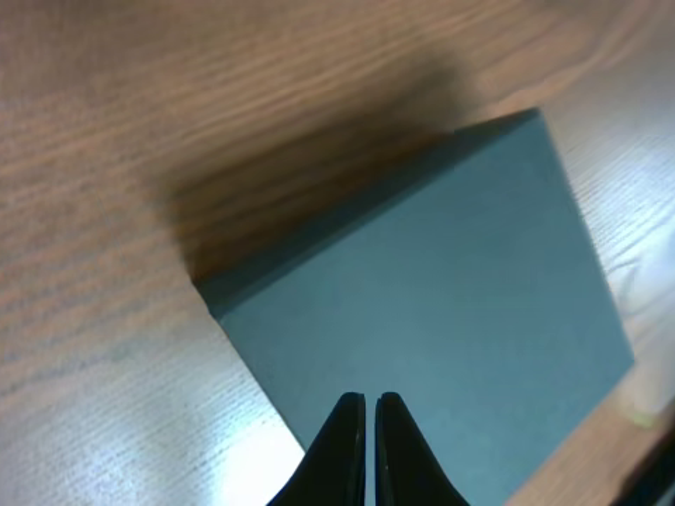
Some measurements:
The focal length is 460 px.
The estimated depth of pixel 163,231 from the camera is 25.6 cm.
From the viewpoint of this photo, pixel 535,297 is 24.6 cm away.
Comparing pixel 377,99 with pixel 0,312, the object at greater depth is pixel 377,99.
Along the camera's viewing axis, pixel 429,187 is 21.9 cm out.
